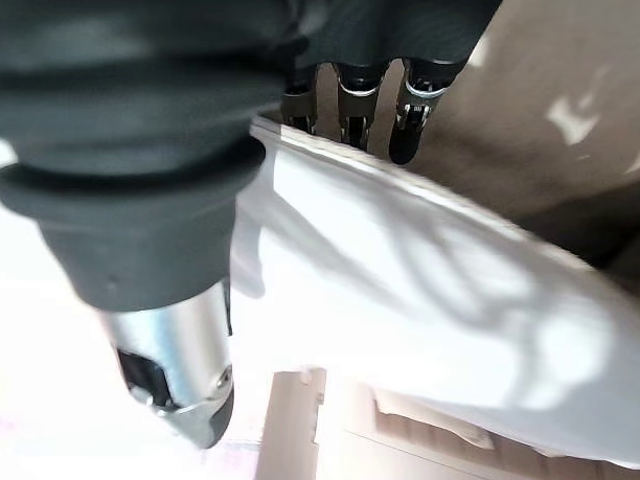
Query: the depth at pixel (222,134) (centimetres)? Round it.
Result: approx. 8 centimetres
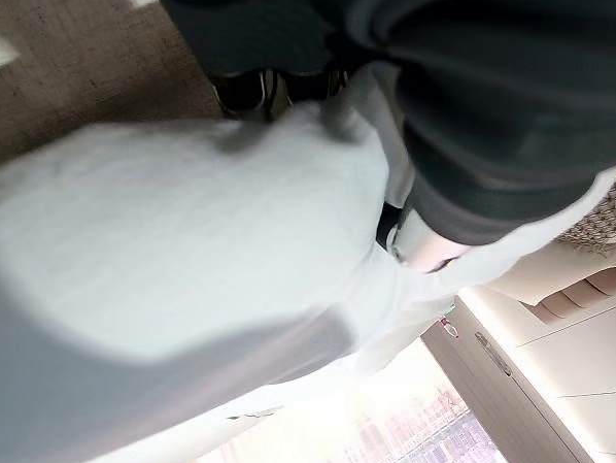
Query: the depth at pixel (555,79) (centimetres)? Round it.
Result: approx. 6 centimetres
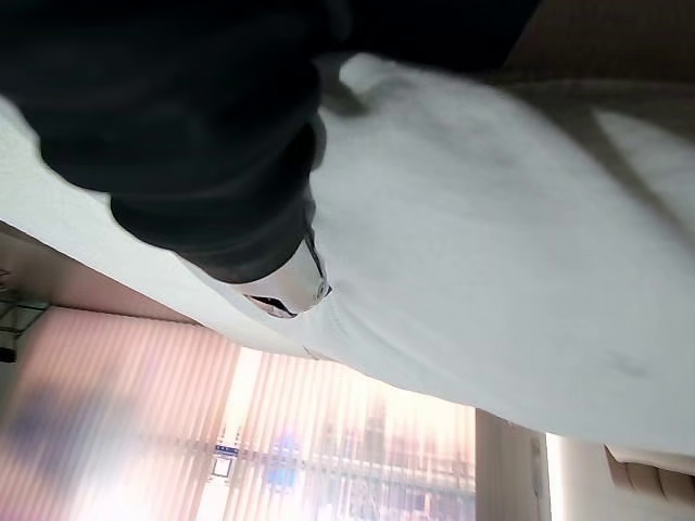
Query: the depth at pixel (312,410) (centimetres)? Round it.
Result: approx. 187 centimetres
